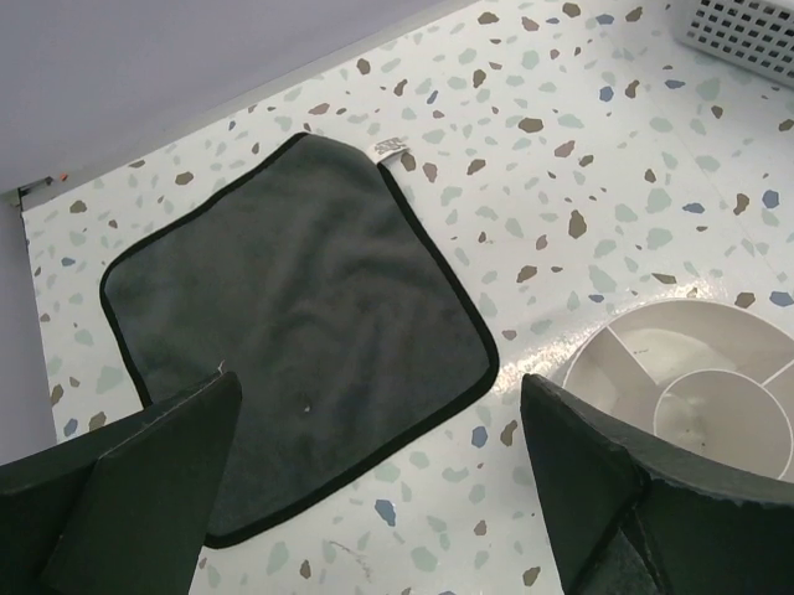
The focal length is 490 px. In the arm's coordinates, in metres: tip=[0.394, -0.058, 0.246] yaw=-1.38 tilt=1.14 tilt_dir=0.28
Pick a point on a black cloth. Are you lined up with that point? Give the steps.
Black cloth: at (304, 279)
Where the gripper would land, going straight down: (447, 420)
Error right in the image ≈ -0.120 m
Error up in the image ≈ 0.118 m
Image right, in the arm's axes = (cos(yaw), sin(yaw)) = (cos(-1.38), sin(-1.38)) = (0.190, -0.982)
Image up, in the arm's axes = (-sin(yaw), cos(yaw)) = (0.982, 0.190)
Move = error right * image right + error up * image up = -0.120 * (0.190, -0.982) + 0.118 * (0.982, 0.190) = (0.093, 0.140) m
Goal = tip + move = (0.394, -0.058) + (0.093, 0.140) = (0.487, 0.082) m
Distance to move = sqrt(0.093^2 + 0.140^2) = 0.168 m
Lined up (within 0.02 m)? 0.168 >= 0.02, so no
